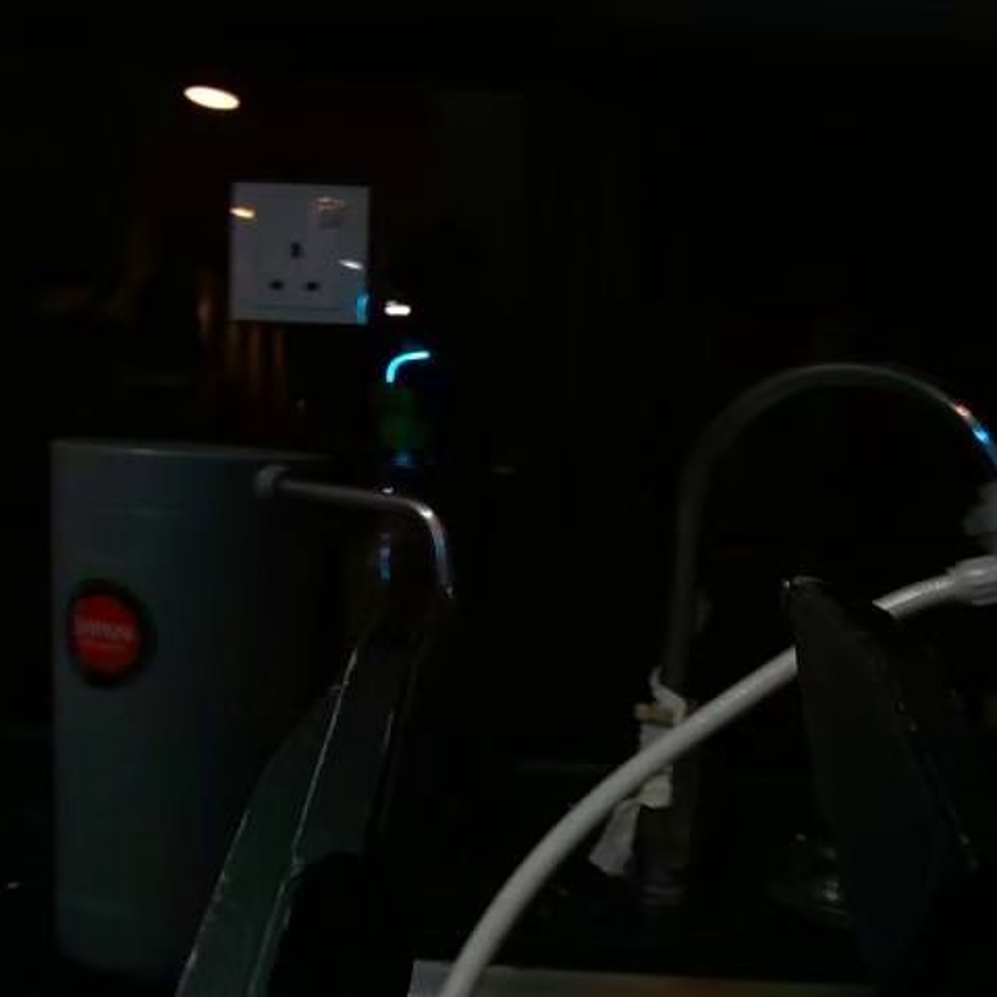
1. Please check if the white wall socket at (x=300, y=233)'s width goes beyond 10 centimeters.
Nope.
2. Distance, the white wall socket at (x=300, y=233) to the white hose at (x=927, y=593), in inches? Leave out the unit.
15
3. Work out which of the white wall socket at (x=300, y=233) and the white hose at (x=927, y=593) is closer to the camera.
white hose
